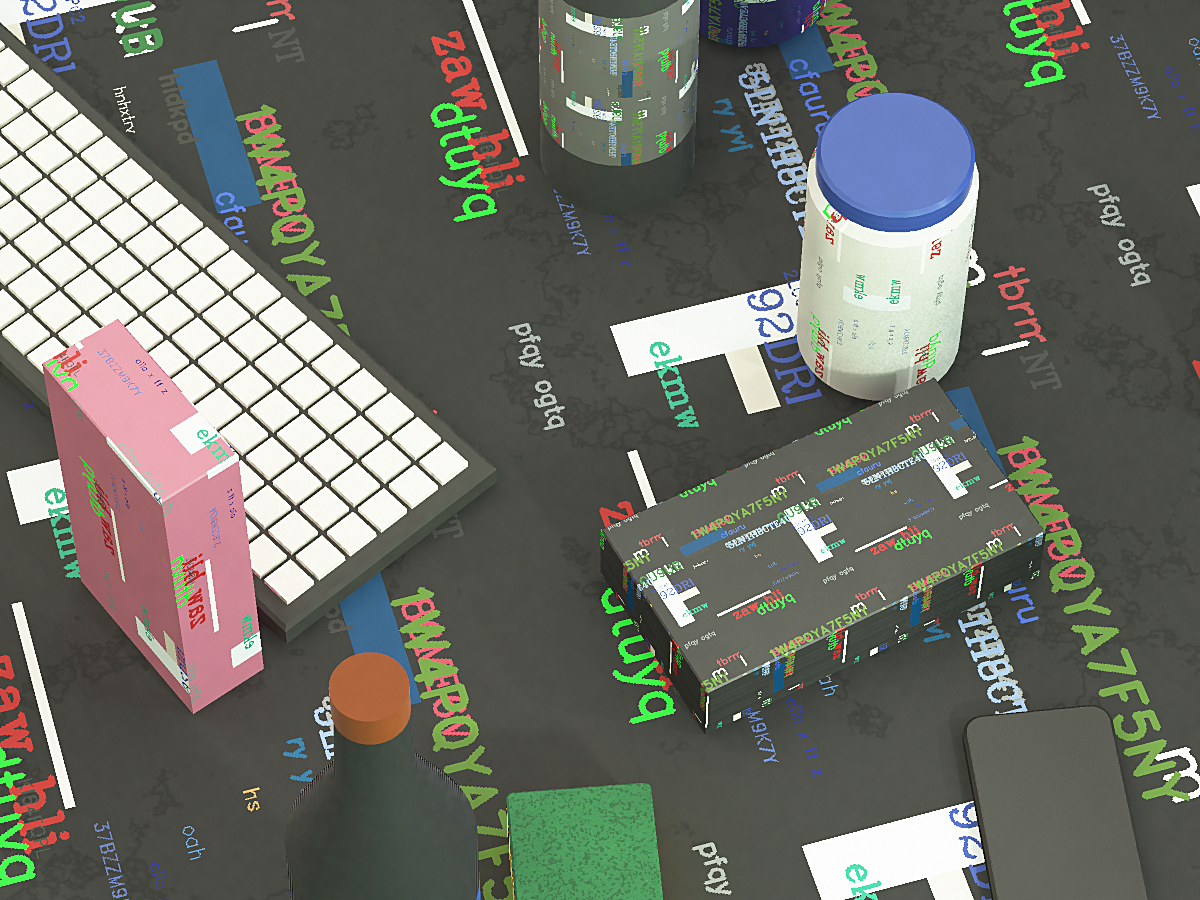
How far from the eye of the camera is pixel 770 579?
1936 mm

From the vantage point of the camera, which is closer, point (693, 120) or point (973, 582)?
point (973, 582)

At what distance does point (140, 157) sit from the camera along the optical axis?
2.10 meters

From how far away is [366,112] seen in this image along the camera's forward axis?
213.3cm

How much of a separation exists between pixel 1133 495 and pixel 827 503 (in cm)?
15.3

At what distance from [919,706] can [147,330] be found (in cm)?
40.9

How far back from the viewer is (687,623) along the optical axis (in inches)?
75.70

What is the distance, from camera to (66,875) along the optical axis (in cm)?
189.3

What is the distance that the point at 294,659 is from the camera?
6.417 feet

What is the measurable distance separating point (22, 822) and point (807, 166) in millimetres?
513

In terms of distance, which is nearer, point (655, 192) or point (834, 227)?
point (834, 227)

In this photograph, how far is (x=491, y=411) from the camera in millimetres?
2033

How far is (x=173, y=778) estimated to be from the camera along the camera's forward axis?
6.302ft

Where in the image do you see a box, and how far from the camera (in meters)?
(155,514), 1.812 meters

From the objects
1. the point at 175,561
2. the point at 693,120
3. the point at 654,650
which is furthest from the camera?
the point at 693,120

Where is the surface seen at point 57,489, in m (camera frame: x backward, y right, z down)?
(-2.007, -0.253, 0.018)

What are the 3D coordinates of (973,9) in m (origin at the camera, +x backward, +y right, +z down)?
(-2.171, 0.188, -0.222)

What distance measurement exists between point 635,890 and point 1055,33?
54.7 cm
